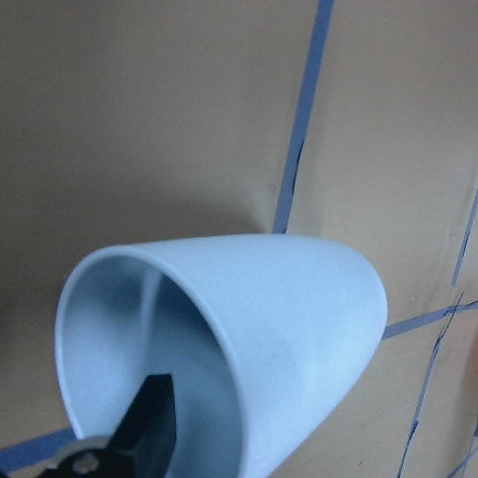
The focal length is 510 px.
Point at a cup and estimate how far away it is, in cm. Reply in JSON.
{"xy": [264, 325], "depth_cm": 13.1}
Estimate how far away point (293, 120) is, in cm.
21.8
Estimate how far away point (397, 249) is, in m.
0.329
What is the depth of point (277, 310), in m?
0.138
